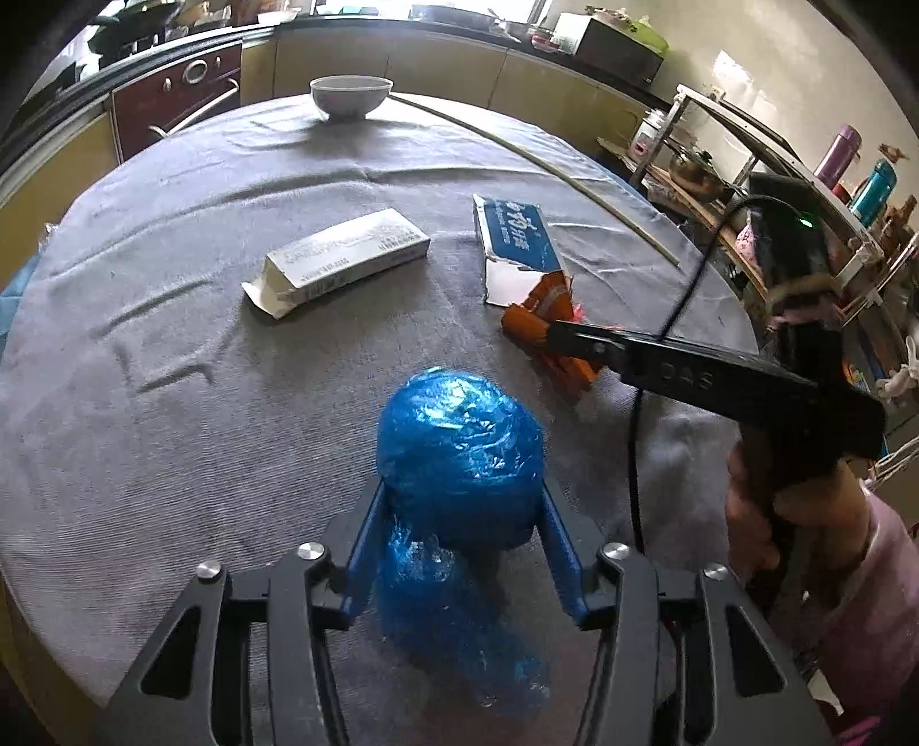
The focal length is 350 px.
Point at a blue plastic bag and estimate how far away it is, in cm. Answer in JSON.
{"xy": [458, 449], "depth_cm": 10.3}
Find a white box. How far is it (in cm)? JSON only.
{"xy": [339, 255], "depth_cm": 19.3}
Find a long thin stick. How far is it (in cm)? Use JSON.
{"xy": [610, 208], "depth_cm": 37.2}
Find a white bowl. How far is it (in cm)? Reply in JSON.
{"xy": [346, 102], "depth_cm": 32.4}
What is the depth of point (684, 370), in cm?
10.6
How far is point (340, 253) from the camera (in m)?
0.194
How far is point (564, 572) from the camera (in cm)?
8.1
